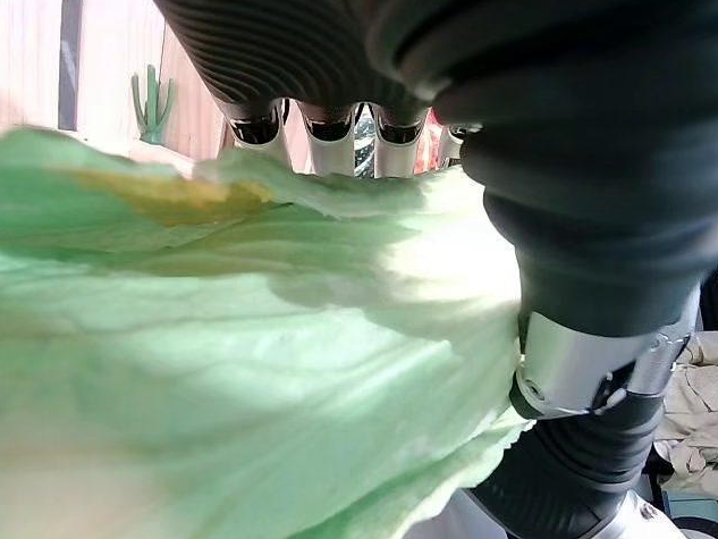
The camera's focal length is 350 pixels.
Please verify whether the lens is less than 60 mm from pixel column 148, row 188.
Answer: nope
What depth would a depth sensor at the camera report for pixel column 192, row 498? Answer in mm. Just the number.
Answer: 81
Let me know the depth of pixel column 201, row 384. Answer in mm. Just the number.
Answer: 89
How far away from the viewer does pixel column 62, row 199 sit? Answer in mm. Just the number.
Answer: 101
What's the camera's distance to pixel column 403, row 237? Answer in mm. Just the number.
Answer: 133
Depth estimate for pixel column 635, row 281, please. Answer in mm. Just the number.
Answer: 62
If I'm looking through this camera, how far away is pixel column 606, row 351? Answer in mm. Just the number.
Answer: 77
